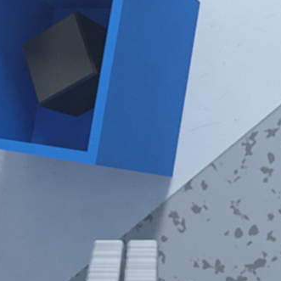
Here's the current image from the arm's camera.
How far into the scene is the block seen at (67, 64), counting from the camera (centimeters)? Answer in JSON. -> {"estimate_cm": 28.8}
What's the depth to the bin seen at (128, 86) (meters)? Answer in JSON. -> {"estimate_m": 0.244}
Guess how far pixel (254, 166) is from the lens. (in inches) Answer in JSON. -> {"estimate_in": 11.0}
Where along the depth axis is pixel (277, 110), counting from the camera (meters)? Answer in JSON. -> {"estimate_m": 0.277}
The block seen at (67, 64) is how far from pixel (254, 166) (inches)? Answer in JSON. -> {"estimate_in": 4.4}
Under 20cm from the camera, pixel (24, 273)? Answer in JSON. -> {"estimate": false}
